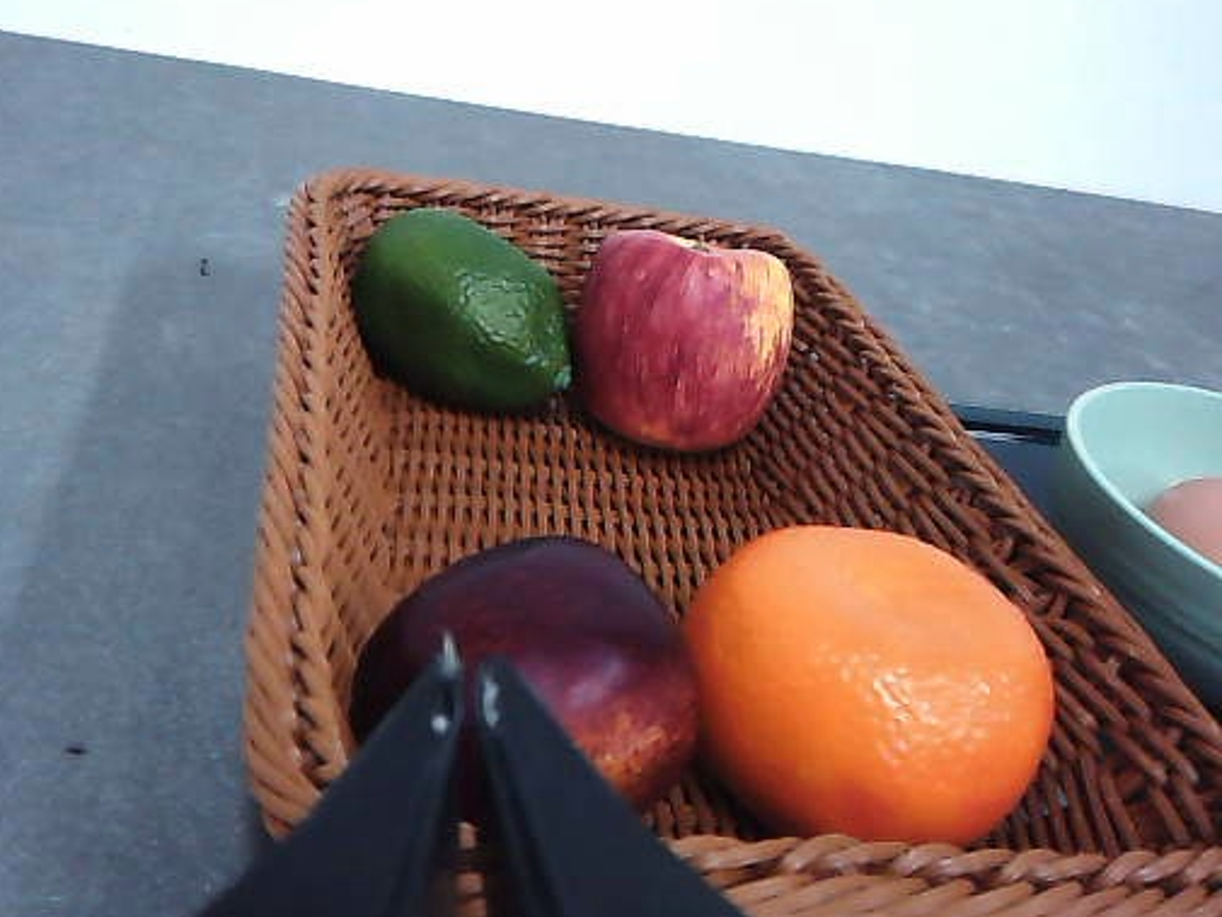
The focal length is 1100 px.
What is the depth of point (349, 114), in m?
0.65
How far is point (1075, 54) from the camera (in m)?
0.74
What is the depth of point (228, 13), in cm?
66.1
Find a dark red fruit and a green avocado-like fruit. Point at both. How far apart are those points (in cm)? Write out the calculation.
Dark red fruit: at (550, 647), depth ≈ 20.4 cm
Green avocado-like fruit: at (458, 306), depth ≈ 34.8 cm
Gap in the image plane ≈ 8.2 cm
Depth gap = 34.8 - 20.4 = 14.4 cm
Straight-line distance = √(gap in the image plane² + depth gap²) = √(8.2² + 14.4²) = 16.6 cm
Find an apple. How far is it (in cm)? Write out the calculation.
Pixel: (686, 337)
Edges: (576, 323), (785, 364)
Size in pixels = √((785 - 576)² + (364 - 323)²) = 213 px
Real size ≈ 6.8 cm
Depth = focal length × real size / size in pixels = 1100 × 6.8 / 213 = 35.1 cm
